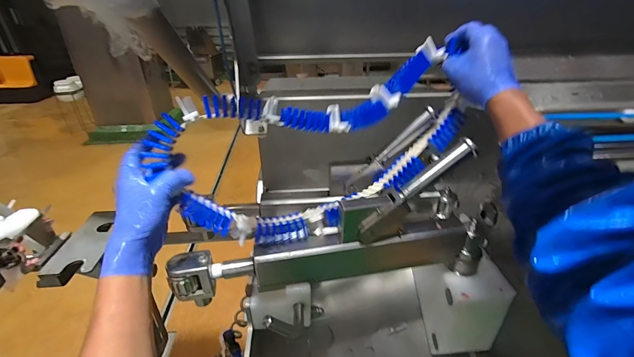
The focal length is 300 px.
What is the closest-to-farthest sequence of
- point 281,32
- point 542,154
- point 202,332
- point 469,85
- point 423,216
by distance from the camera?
point 542,154 < point 469,85 < point 423,216 < point 281,32 < point 202,332

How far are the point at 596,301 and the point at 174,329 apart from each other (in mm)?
1896

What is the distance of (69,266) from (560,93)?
1.063 meters

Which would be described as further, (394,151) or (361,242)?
(394,151)

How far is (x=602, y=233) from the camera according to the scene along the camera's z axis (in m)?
0.252

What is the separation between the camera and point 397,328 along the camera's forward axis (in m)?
0.586

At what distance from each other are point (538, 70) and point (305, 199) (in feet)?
1.906

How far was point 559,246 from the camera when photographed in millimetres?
267

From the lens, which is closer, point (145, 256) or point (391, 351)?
point (145, 256)

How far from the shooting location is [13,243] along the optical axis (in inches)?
18.10

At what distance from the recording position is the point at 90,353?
267 millimetres

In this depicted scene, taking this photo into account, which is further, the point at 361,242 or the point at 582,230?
the point at 361,242

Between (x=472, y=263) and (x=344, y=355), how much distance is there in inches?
11.05

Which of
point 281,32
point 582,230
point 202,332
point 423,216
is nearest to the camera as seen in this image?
point 582,230

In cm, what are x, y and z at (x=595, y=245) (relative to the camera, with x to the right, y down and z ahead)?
(23.1, 5.6, 25.1)

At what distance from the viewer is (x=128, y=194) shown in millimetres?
346

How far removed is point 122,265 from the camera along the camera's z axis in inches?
12.41

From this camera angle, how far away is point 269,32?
2.226ft

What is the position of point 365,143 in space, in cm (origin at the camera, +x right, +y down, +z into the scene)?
(11.3, -8.2, 70.9)

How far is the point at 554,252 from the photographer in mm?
269

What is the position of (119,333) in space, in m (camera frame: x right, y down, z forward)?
(-0.185, 0.145, 0.285)

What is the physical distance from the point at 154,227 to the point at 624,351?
422 mm

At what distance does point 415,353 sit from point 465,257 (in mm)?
252
